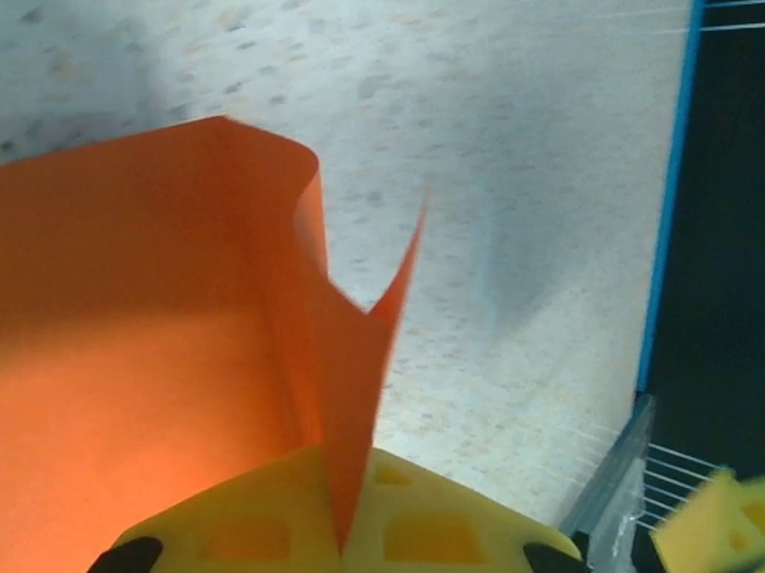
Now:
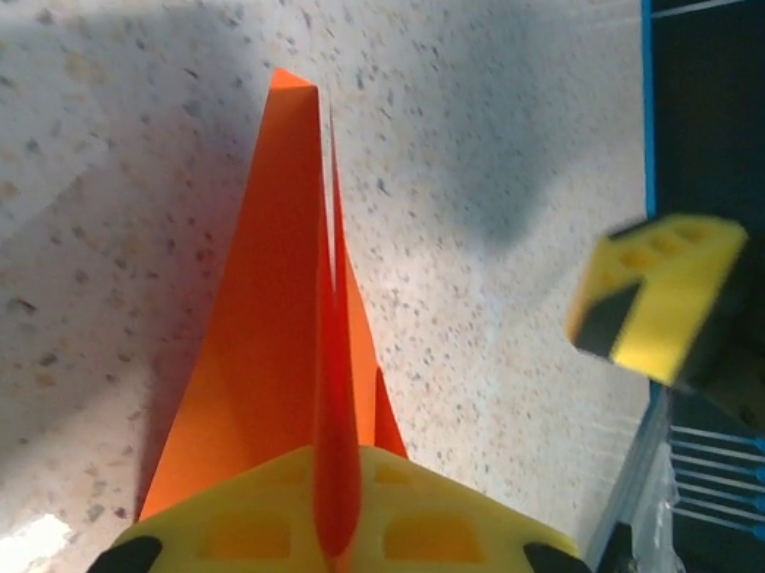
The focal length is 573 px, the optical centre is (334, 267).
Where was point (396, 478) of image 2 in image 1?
on the gripper
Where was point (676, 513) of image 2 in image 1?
[638, 525]
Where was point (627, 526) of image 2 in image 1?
[587, 534]
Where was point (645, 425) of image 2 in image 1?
[623, 438]
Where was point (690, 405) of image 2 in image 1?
[672, 427]
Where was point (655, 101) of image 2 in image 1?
[689, 119]
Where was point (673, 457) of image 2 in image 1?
[646, 473]
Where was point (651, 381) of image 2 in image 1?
[635, 398]
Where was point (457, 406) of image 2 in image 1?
[427, 415]
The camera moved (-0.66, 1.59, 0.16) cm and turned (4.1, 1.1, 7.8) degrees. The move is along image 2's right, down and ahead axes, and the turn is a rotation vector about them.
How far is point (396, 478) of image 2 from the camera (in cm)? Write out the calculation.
Same point in image 1: it moves with the camera, so can't triangulate
Estimated depth ≈ 7.8 cm
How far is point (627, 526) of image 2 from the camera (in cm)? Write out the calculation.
Same point in image 1: (587, 534)
Lens distortion: small
Corrected for the turn = (587, 534) rotated by (-4.1, -1.1, -7.8) degrees = (620, 545)
Parallax in y = 545 − 526 = 19 px
Pixels from centre = 545 − 267 = 278 px
Depth = (focal length × move down − pixels from centre × move ahead) / parallax = (573 × 1.59 − 278 × 0.16) / 19 = (911.07 − 44.48) / 19 = 866.59 / 19 = 45.6 cm
